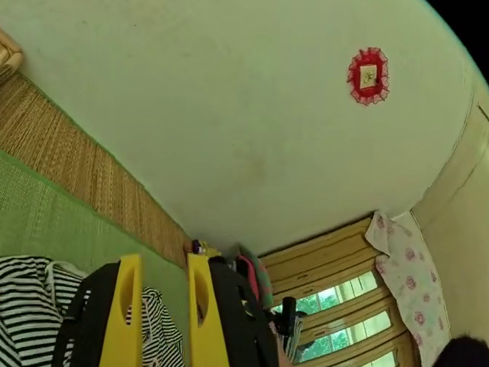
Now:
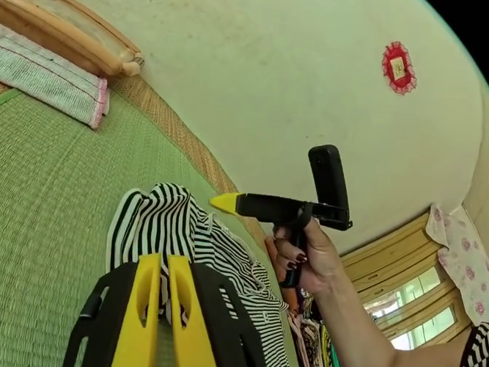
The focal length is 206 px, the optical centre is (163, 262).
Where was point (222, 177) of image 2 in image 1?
[125, 190]
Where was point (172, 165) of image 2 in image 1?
[24, 217]
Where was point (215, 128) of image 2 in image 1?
[117, 131]
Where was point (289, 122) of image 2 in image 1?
[212, 124]
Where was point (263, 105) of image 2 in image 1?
[178, 104]
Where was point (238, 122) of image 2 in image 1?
[146, 124]
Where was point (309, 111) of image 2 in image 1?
[238, 111]
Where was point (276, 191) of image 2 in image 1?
[195, 196]
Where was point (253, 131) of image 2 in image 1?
[165, 133]
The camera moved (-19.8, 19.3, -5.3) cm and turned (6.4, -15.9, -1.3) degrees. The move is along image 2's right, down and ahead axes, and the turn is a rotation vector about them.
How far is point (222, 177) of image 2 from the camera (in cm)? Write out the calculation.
In image 1: (125, 190)
Lens distortion: too large to triangulate
Estimated depth ≈ 91.9 cm
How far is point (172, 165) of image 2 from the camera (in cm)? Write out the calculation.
In image 1: (24, 217)
Lens distortion: too large to triangulate
Estimated depth ≈ 49.0 cm
